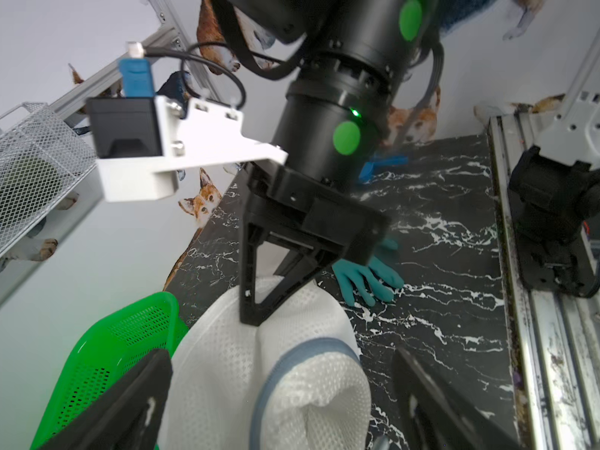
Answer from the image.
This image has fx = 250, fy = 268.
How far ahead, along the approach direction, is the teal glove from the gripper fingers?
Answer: around 314 mm
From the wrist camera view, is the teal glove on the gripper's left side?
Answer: no
